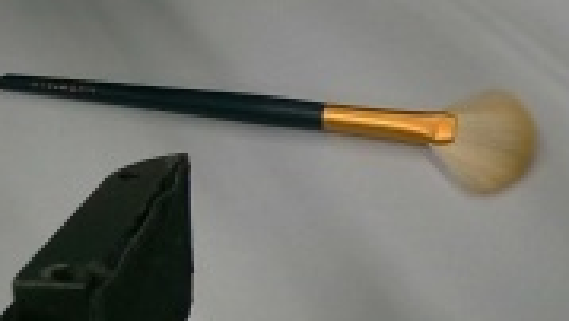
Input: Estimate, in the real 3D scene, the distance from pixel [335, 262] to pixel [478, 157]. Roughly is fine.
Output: It's about 45 millimetres.
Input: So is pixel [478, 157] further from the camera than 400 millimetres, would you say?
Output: No.
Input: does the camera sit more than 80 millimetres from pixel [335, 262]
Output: Yes.
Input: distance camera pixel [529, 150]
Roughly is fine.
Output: I'd say 172 millimetres.
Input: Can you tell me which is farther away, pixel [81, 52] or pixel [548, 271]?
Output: Pixel [81, 52], it's more distant.
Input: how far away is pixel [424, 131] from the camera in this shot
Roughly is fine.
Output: Pixel [424, 131] sits about 178 millimetres away.
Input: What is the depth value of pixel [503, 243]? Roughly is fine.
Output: 163 millimetres, roughly.
